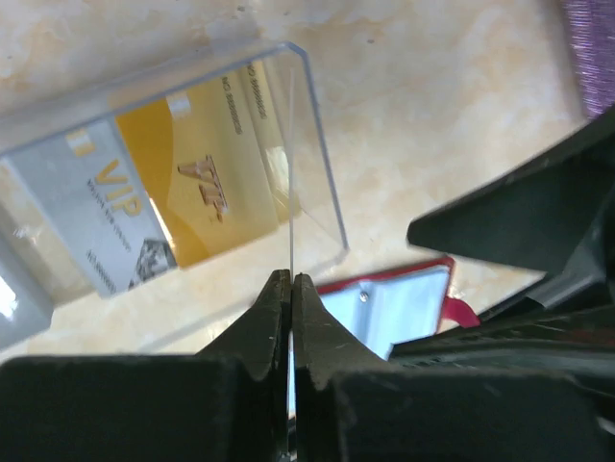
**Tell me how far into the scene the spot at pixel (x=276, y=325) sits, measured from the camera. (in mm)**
Around 93 millimeters.

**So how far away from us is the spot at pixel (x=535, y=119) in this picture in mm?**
Around 292 millimeters.

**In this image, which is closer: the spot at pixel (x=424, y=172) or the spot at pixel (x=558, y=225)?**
The spot at pixel (x=558, y=225).

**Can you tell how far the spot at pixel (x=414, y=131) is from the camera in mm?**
Around 253 millimeters.

